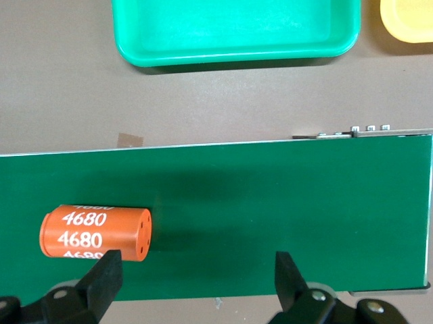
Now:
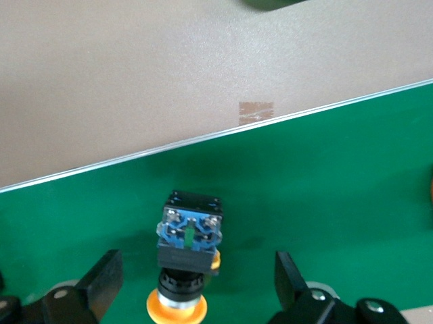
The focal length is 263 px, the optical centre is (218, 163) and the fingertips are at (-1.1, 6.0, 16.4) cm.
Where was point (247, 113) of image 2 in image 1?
[124, 141]
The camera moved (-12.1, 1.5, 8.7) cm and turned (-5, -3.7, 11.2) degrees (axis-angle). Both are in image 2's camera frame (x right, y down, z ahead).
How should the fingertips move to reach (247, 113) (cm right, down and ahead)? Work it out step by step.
Same point in image 1: (124, 141)
Lens distortion: small
With the camera's turn undone = (124, 141) rotated by (5, 3.7, -11.2) degrees = (137, 135)
Disparity in x = 137 - 247 = -110 px
Pixels from centre = 137 - 218 = -81 px
Depth = (focal length * move right - pixels from centre * move ahead) / disparity = (263 * (-12.1) - (-81) * 8.7) / (-110) = (-3182.3 - (-704.7)) / (-110) = -2477.6 / (-110) = 22.5 cm
Right of the camera = (x - centre x) * depth / focal length = (247 - 218) * 22.5 / 263 = 2.5 cm
Down from the camera = (y - centre y) * depth / focal length = (113 - 163) * 22.5 / 263 = -4.3 cm
Offset = (right, down, depth) - fingertips = (2.5, -4.3, 22.5) - (-1.1, 6.0, 16.4) = (3.6, -10.3, 6.1) cm
Between the fingers? no
